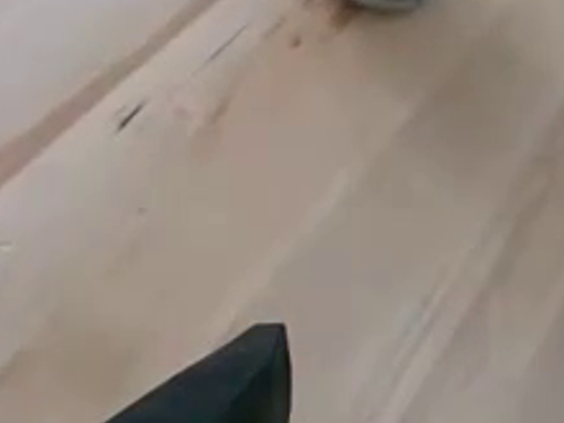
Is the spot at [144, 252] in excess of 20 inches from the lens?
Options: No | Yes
No

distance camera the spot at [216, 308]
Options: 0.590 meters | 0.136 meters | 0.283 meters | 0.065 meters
0.283 meters

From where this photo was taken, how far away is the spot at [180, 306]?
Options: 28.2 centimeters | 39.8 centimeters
28.2 centimeters

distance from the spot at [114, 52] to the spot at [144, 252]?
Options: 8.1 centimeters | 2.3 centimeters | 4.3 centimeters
8.1 centimeters

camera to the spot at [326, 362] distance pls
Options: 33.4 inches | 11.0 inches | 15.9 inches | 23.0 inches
11.0 inches

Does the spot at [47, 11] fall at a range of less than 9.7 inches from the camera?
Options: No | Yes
No

